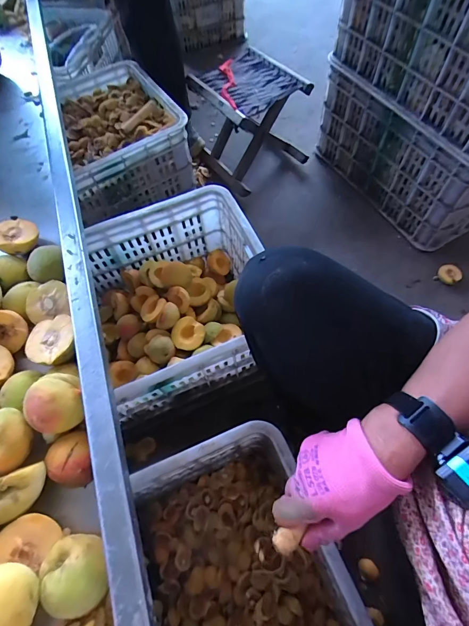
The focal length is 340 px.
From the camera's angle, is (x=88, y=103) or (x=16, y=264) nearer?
(x=16, y=264)

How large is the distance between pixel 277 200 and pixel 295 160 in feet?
0.534

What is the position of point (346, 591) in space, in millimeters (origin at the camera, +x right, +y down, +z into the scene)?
(131, 326, 397)

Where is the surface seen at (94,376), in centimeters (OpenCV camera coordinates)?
(-14.5, 6.6, 35.3)

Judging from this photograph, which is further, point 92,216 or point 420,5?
point 92,216

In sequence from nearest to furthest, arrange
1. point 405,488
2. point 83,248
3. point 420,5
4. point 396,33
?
point 405,488 → point 83,248 → point 420,5 → point 396,33

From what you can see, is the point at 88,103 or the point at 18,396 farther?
the point at 88,103

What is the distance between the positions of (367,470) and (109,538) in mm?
236

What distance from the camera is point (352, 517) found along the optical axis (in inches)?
12.47

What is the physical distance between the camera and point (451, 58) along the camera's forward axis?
62.1cm

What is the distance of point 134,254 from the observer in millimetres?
770

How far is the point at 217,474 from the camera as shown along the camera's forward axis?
26.06 inches

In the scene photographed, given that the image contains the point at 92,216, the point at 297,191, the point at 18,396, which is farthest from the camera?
the point at 297,191

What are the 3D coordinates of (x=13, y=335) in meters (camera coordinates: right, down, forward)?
(-0.271, 0.027, 0.415)

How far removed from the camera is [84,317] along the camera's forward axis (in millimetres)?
387

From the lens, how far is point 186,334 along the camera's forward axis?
703 mm

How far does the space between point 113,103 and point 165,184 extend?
0.871ft

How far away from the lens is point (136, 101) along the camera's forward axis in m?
0.919

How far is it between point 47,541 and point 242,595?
17.17 inches

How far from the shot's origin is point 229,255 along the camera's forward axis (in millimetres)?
855

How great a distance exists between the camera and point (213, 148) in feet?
4.014

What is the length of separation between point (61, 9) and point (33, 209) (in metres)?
1.153

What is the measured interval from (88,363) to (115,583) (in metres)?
0.195
